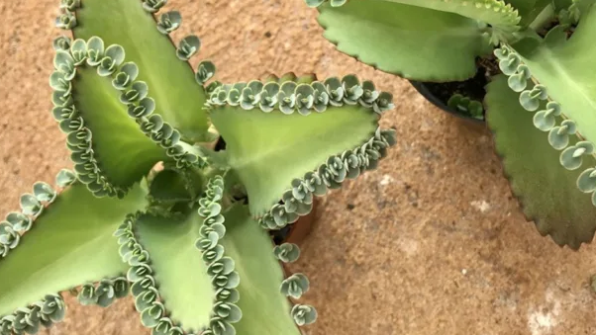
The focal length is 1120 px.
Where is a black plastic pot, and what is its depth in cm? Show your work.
Pixel: (451, 88)
Edge pixels: (416, 90), (485, 93)
Apparent span = sqrt((485 - 416)^2 + (93 - 90)^2) = 69 px
Real span ≈ 5.0 cm
Distance = focal length * real span / apparent span = 1120 * 5.0 / 69 = 81.2 cm
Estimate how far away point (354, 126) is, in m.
0.649
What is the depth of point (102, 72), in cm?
62.1
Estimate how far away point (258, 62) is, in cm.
91.3
